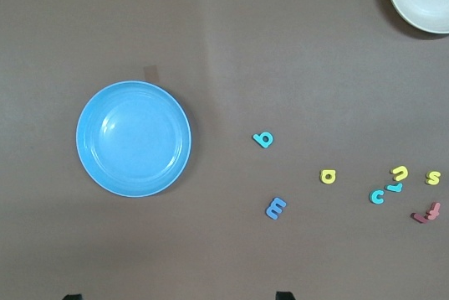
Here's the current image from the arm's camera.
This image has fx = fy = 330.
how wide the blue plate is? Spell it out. Twenty centimetres.
